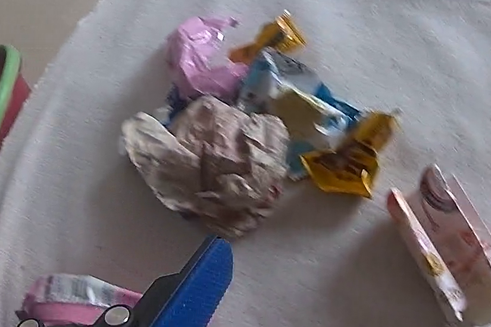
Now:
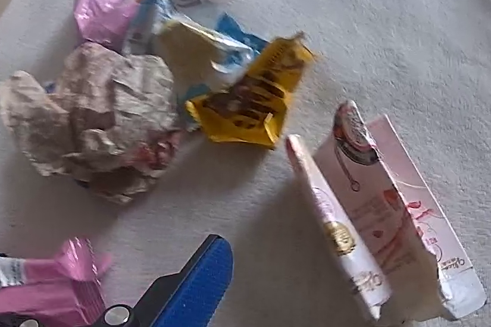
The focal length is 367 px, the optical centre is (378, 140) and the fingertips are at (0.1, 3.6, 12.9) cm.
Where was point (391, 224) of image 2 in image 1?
[463, 256]
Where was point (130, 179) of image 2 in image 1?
[241, 216]
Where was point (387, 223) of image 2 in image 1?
[459, 255]
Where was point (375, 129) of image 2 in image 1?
[447, 186]
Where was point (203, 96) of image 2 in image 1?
[313, 153]
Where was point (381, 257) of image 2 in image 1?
[457, 279]
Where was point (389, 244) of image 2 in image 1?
[460, 270]
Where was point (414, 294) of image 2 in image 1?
[477, 307]
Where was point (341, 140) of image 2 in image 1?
[426, 193]
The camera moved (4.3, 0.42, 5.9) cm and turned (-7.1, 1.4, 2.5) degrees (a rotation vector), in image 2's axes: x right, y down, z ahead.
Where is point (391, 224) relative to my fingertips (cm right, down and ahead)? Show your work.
Same point in image 1: (463, 256)
Lens distortion: too large to triangulate
Depth by eye ≈ 15.0 cm
Right of the camera = (x - centre x) · depth / focal length = (391 - 378) · 15.0 / 367 = 0.5 cm
Down from the camera = (y - centre y) · depth / focal length = (224 - 140) · 15.0 / 367 = 3.4 cm
Offset = (right, down, depth) - fingertips = (0.5, 3.4, 15.0) - (0.1, 3.6, 12.9) = (0.4, -0.2, 2.1) cm
Would the fingertips close on that exact spot? no
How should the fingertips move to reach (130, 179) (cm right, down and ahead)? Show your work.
Same point in image 1: (241, 216)
Lens distortion: too large to triangulate
Depth by eye ≈ 16.4 cm
Right of the camera ≈ -13.4 cm
Down from the camera ≈ 2.1 cm
Offset = (right, down, depth) - fingertips = (-13.4, 2.1, 16.4) - (0.1, 3.6, 12.9) = (-13.5, -1.5, 3.5) cm
Would the fingertips close on that exact spot? no
